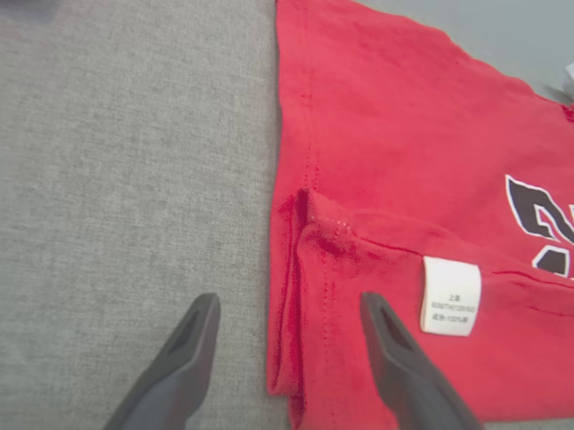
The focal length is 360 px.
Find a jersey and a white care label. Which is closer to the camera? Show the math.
Jersey: at (413, 183), depth ≈ 17.4 cm
White care label: at (451, 295), depth ≈ 14.6 cm
Comparison: 14.6 < 17.4
Closer to the camera: white care label
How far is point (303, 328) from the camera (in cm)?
12.1
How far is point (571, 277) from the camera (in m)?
0.180
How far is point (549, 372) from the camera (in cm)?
15.8
